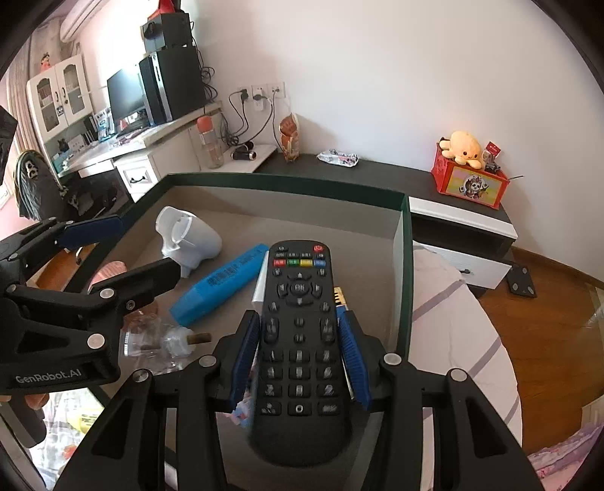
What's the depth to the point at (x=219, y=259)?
Approx. 220 millimetres

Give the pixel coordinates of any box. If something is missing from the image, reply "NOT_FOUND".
(x=287, y=185)

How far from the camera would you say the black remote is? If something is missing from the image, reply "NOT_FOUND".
Approx. 124 millimetres

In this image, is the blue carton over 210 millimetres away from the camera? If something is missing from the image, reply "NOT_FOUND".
NOT_FOUND

